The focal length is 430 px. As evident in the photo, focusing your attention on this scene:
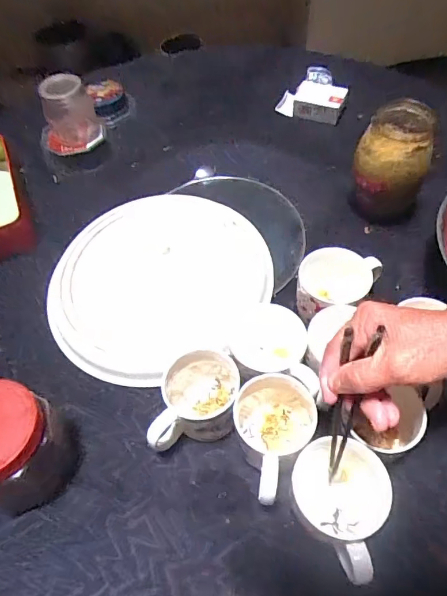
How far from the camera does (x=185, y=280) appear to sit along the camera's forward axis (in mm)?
598

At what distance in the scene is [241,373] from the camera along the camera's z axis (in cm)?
46.1

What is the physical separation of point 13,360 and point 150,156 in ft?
1.329

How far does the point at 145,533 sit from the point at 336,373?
256 mm

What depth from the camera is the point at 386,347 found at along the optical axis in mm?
334

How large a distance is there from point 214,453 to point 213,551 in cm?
9.3

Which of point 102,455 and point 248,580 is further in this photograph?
point 102,455

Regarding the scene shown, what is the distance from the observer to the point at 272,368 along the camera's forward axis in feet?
1.779

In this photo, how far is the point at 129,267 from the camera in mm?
607

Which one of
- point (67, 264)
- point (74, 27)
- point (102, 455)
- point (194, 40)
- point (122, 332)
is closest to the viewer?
point (102, 455)

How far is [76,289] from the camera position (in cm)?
59.4

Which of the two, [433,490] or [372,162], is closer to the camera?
[433,490]

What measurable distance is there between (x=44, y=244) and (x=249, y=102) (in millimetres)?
521

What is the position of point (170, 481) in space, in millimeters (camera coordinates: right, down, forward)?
(-57, 196, 466)

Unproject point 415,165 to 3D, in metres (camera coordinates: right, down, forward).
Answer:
(0.253, -0.175, 0.573)

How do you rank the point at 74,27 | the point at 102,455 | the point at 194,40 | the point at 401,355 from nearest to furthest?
the point at 401,355
the point at 102,455
the point at 194,40
the point at 74,27

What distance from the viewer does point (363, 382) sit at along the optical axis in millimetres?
336

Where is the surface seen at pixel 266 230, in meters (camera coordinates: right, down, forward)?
(0.071, -0.109, 0.705)

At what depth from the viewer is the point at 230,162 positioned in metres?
0.753

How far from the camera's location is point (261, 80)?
92.8cm

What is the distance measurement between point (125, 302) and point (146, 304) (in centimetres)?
2.7

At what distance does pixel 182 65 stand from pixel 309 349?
906mm

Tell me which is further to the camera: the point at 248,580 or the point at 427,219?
the point at 427,219
